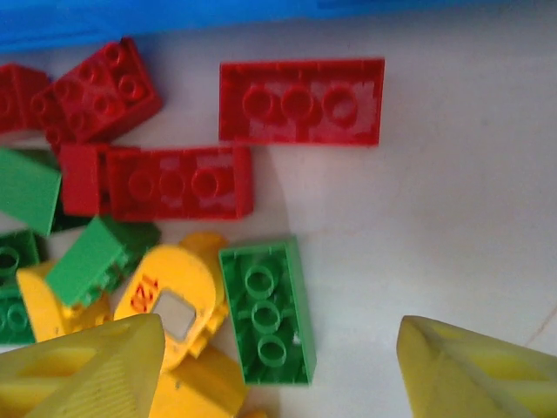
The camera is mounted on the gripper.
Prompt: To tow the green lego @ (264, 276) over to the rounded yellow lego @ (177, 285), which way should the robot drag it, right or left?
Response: left

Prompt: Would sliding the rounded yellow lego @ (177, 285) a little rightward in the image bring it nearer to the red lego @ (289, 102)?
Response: yes

